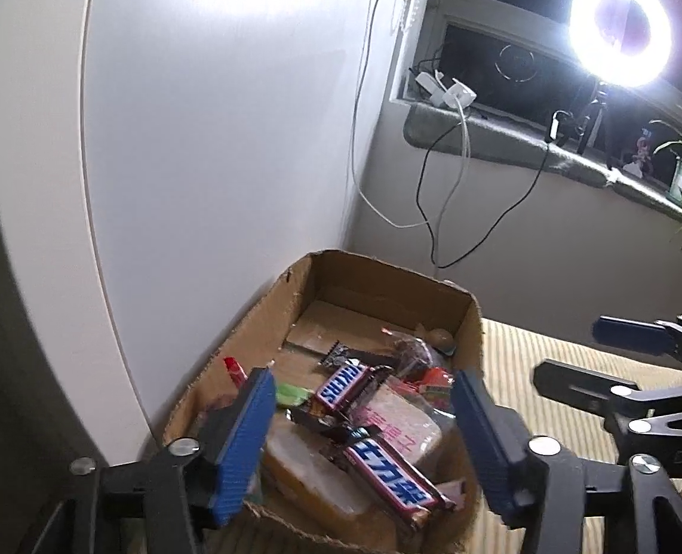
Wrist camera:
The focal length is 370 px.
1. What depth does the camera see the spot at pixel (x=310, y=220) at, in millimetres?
Looking through the camera, the spot at pixel (x=310, y=220) is about 420 mm away.
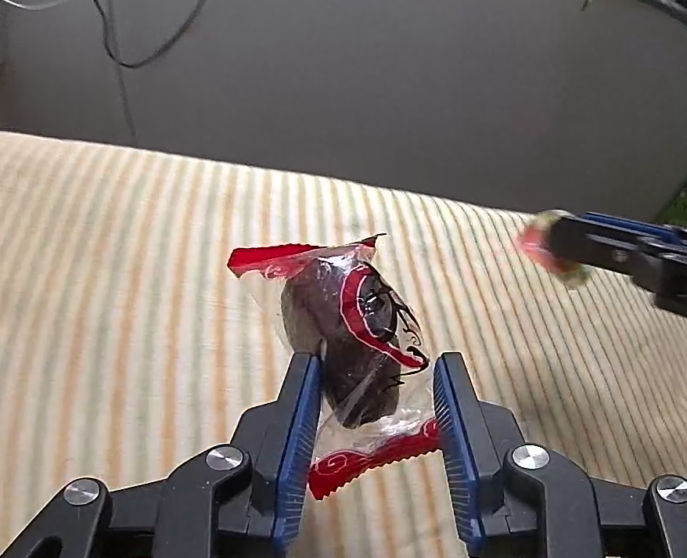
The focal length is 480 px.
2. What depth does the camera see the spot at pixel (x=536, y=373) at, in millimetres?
Looking through the camera, the spot at pixel (x=536, y=373) is about 226 mm away.
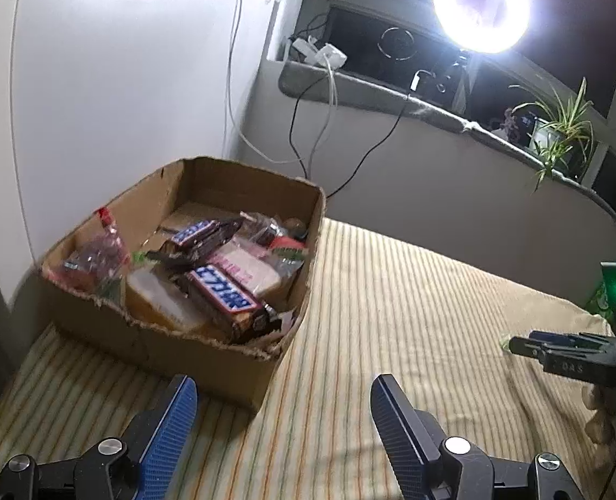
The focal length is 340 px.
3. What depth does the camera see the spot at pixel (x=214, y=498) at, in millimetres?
Looking through the camera, the spot at pixel (x=214, y=498) is about 137 mm away.
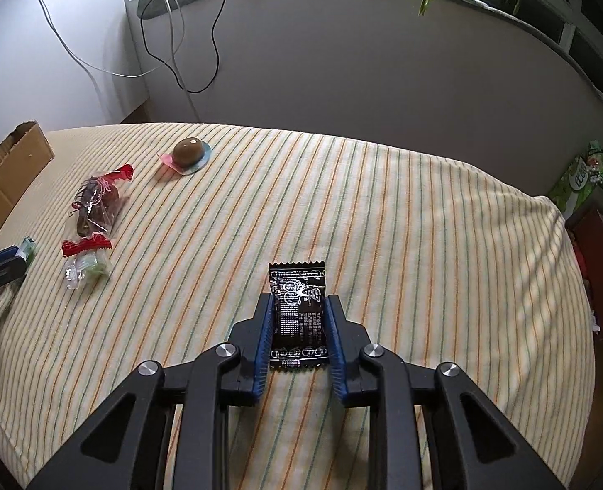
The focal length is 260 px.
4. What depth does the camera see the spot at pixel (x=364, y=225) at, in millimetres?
Looking through the camera, the spot at pixel (x=364, y=225) is about 157 mm away.
